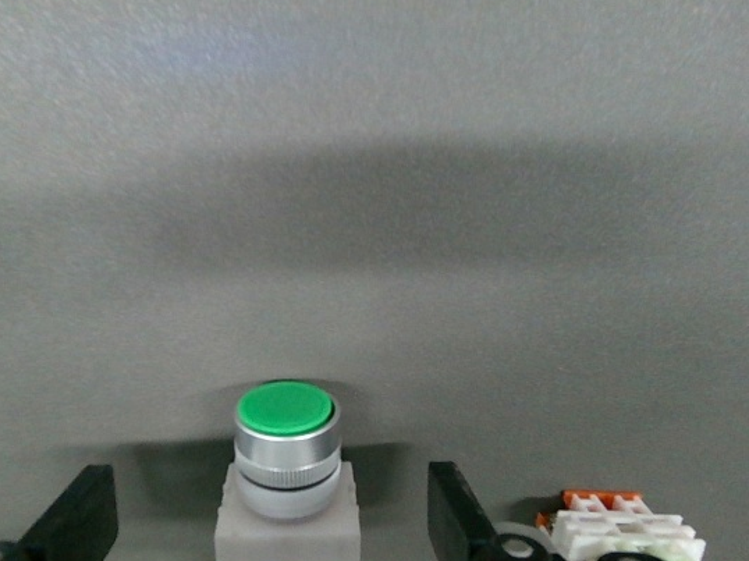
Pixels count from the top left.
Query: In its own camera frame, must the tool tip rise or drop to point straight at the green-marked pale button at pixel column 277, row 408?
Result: up
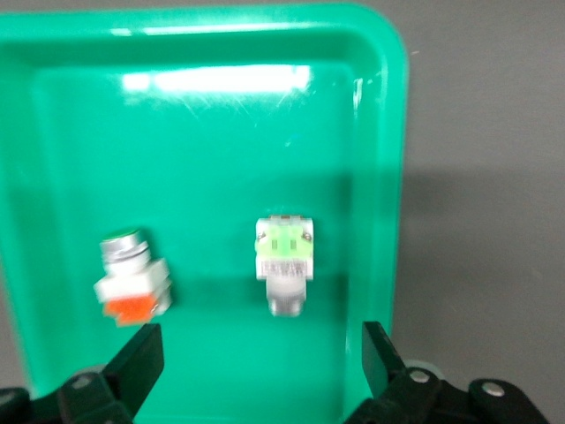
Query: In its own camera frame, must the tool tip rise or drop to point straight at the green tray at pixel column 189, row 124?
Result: up
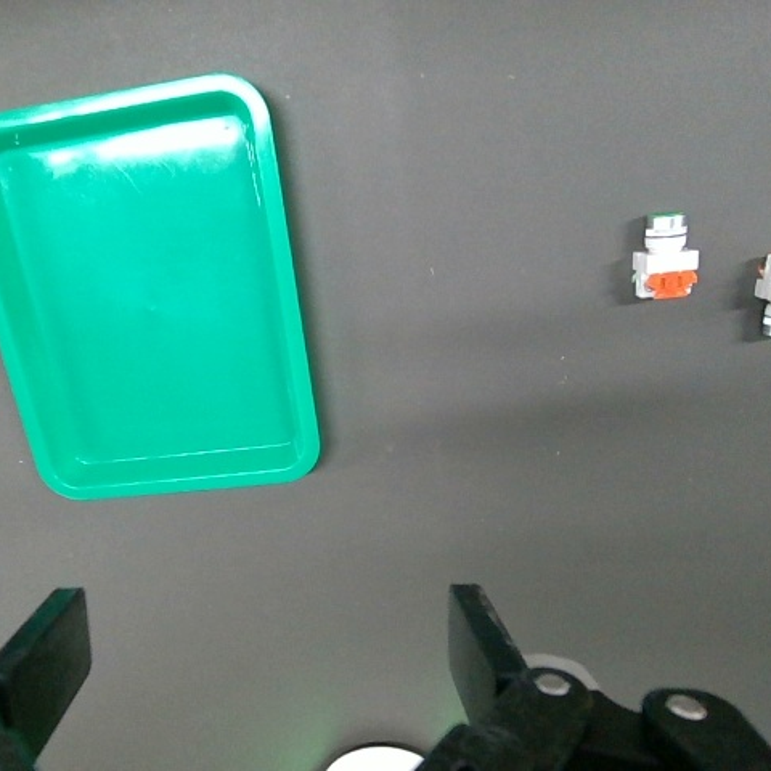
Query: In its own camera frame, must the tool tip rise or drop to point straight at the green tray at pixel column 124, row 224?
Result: up
